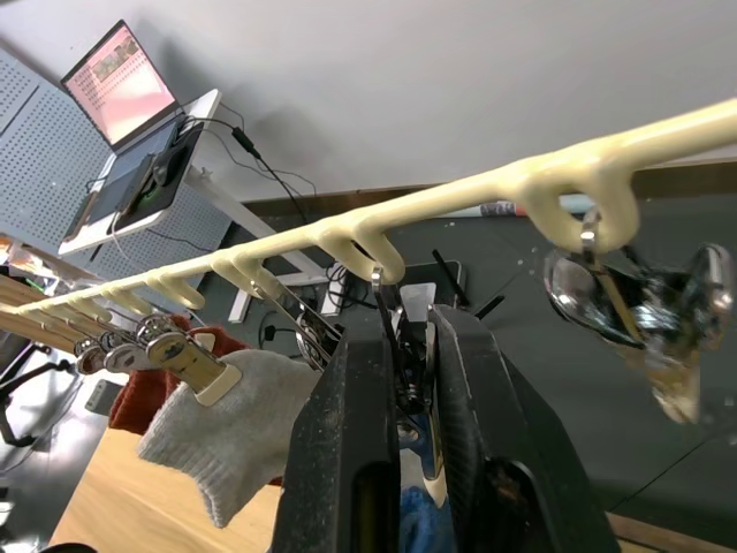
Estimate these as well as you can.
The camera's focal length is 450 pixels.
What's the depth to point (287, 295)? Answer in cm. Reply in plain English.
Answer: The camera is separated from point (287, 295) by 10.8 cm.
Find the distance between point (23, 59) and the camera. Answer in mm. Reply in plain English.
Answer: The z-distance from the camera to point (23, 59) is 1422 mm.
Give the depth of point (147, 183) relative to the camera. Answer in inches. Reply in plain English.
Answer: The estimated depth of point (147, 183) from the camera is 40.5 in.
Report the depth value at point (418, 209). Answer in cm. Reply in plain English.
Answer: In camera coordinates, point (418, 209) has a depth of 8.6 cm.
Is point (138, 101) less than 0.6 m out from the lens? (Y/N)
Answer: N.
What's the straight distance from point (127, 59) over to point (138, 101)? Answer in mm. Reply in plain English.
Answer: distance from point (127, 59) to point (138, 101) is roughly 103 mm
